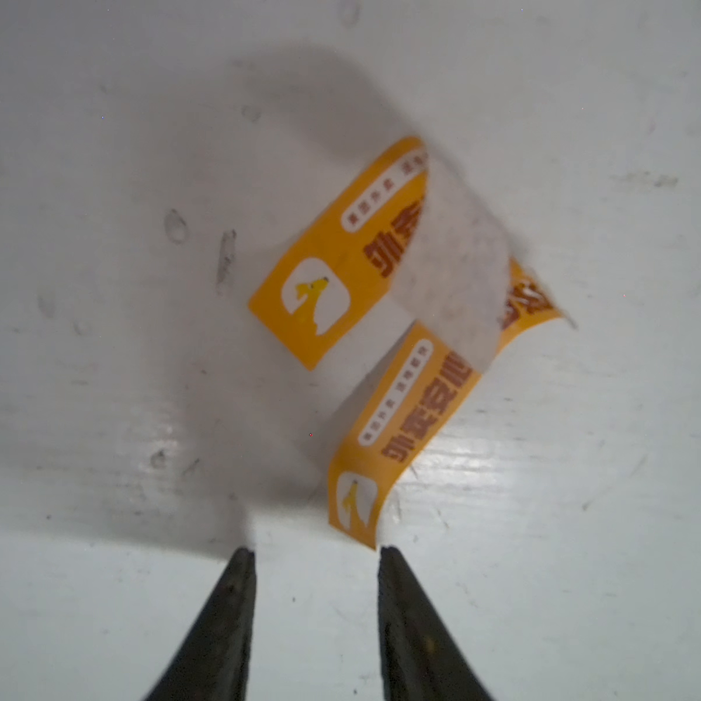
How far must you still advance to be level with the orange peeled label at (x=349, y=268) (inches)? 0.5
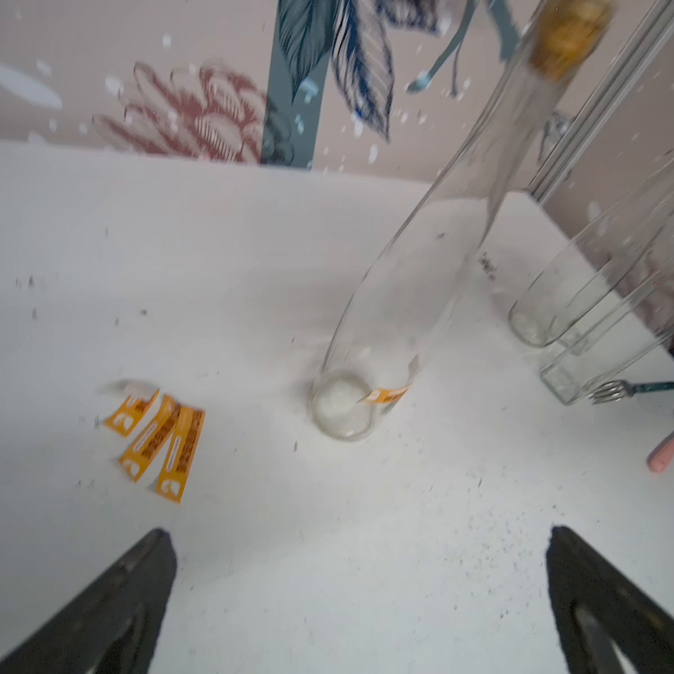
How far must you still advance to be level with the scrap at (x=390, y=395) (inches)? 7.0
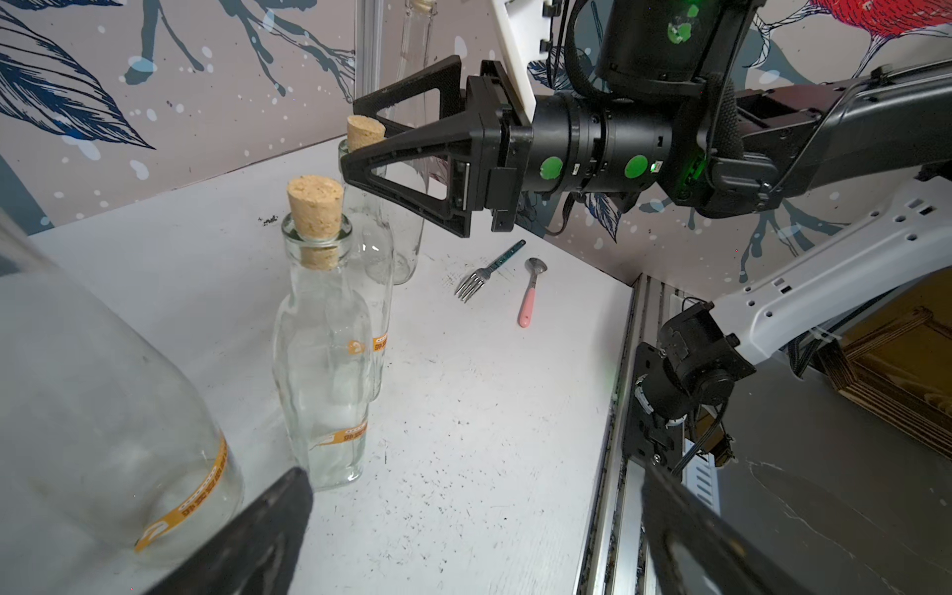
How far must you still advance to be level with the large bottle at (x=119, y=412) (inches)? 1.9
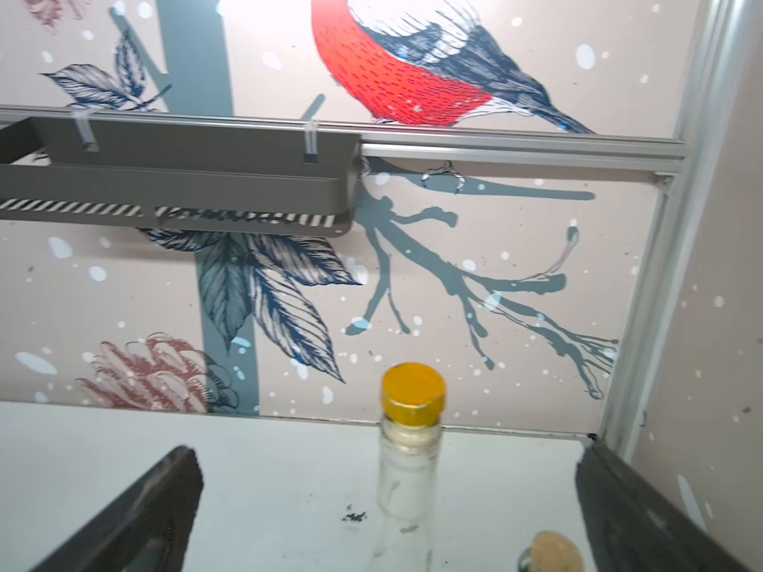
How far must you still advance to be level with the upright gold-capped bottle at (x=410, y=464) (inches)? 2.0
